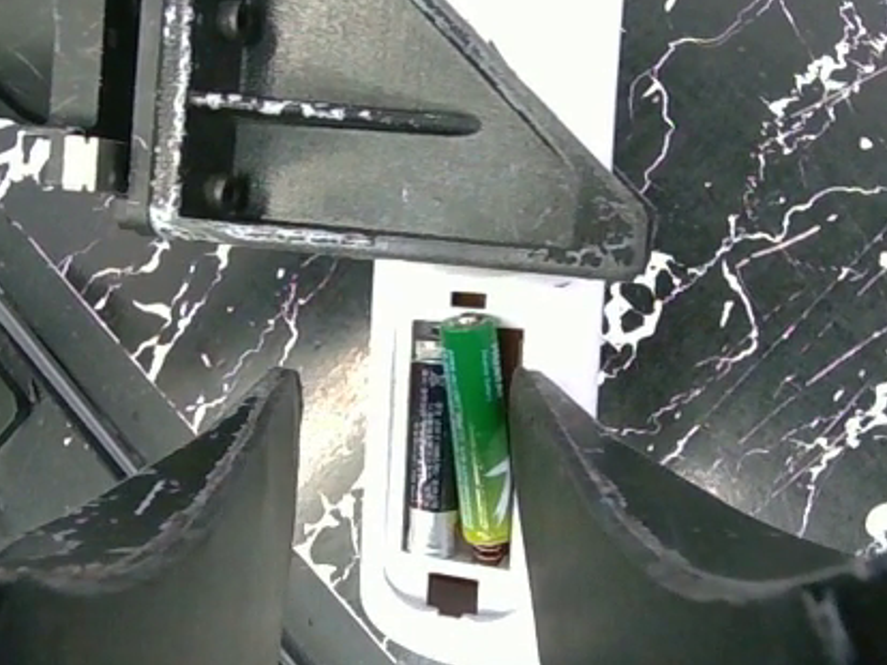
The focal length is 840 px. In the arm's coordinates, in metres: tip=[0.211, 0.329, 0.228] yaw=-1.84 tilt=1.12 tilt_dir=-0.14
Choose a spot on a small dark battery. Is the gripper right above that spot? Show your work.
Small dark battery: pixel (433, 498)
Going straight down, the gripper lands at: (419, 396)
Error right in the image: about 0.001 m
Error up in the image: about -0.018 m
Image right, in the arm's axes = (cos(yaw), sin(yaw)) = (cos(-1.84), sin(-1.84)) = (-0.266, -0.964)
Image up, in the arm's axes = (-sin(yaw), cos(yaw)) = (0.964, -0.266)
Move = error right * image right + error up * image up = 0.001 * (-0.266, -0.964) + (-0.018) * (0.964, -0.266) = (-0.018, 0.004) m
Goal = tip + move = (0.211, 0.329) + (-0.018, 0.004) = (0.193, 0.333) m
Length of the move = sqrt((-0.018)^2 + 0.004^2) = 0.018 m
Lined up (within 0.02 m)? 0.018 < 0.02, so yes
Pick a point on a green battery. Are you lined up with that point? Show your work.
Green battery: pixel (470, 333)
Going straight down, the gripper lands at: (419, 396)
Error right in the image: about 0.011 m
Error up in the image: about 0.010 m
Image right, in the arm's axes = (cos(yaw), sin(yaw)) = (cos(-1.84), sin(-1.84)) = (-0.266, -0.964)
Image up, in the arm's axes = (-sin(yaw), cos(yaw)) = (0.964, -0.266)
Move = error right * image right + error up * image up = 0.011 * (-0.266, -0.964) + 0.010 * (0.964, -0.266) = (0.007, -0.013) m
Goal = tip + move = (0.211, 0.329) + (0.007, -0.013) = (0.218, 0.316) m
Length of the move = sqrt(0.007^2 + (-0.013)^2) = 0.015 m
Lined up (within 0.02 m)? 0.015 < 0.02, so yes
